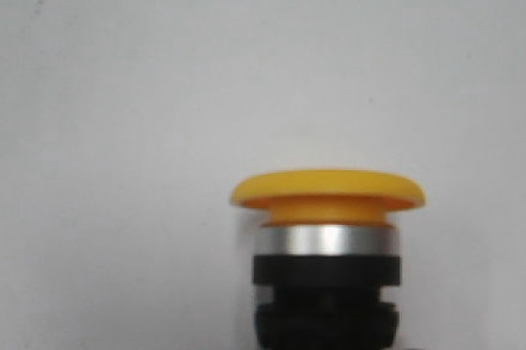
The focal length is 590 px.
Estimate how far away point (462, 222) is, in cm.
14.4
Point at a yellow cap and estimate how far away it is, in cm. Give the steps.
Position in the image: (321, 195)
Edges: (231, 196), (423, 198)
Size in pixels = sqrt((423 - 231)**2 + (198 - 196)**2) = 192 px
Real size ~ 3.6 cm
Depth = focal length * real size / size in pixels = 590 * 3.6 / 192 = 11.1 cm
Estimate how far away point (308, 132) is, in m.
0.139
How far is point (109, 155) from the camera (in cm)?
13.3
